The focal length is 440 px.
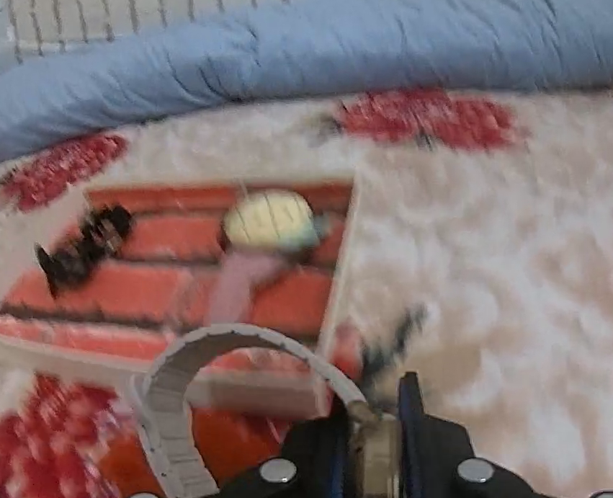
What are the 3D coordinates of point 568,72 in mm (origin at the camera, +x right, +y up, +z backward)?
(439, 315, -626)

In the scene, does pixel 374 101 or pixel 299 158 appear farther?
pixel 374 101

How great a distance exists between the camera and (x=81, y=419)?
0.244 meters

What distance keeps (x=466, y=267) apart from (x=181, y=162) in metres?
0.391

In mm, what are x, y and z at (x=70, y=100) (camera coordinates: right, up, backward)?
(-443, 273, -707)

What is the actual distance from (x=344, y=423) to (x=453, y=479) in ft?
0.096

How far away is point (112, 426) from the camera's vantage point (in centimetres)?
23.9

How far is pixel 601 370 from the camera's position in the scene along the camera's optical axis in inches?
8.50

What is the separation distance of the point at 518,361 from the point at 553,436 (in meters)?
0.056

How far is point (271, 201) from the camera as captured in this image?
0.322m

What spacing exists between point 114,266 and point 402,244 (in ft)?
0.836

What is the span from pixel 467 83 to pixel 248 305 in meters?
0.576

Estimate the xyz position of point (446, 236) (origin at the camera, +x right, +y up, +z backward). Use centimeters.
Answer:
(11.4, 1.1, -35.1)

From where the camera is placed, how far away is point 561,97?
0.648 m

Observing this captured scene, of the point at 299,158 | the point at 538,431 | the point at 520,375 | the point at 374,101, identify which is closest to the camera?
the point at 538,431

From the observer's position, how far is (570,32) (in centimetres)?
59.9

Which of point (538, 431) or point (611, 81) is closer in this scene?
point (538, 431)

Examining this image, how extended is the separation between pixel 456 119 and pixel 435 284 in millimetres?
350

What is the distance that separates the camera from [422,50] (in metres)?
0.653

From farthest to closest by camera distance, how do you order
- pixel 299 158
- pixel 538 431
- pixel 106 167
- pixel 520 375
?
pixel 106 167 > pixel 299 158 > pixel 520 375 > pixel 538 431

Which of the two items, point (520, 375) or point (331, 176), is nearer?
point (520, 375)

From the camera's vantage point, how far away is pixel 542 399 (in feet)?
0.695

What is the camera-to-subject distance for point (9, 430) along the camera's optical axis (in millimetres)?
238
